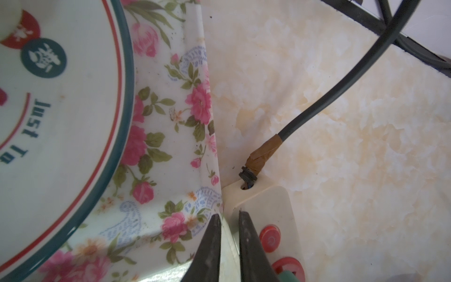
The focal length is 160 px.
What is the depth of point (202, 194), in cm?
11.6
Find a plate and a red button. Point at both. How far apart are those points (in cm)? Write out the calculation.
Plate: at (66, 57), depth ≈ 8.2 cm
Red button: at (270, 234), depth ≈ 10.4 cm
Offset in the image plane ≈ 15.0 cm
Depth offset = 10.4 - 8.2 = 2.2 cm
Total distance = √(offset in the image plane² + depth offset²) = √(15.0² + 2.2²) = 15.2 cm
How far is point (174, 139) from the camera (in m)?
0.108
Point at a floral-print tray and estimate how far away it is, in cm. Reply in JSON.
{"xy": [140, 233], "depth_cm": 10.4}
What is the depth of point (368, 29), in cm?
17.4
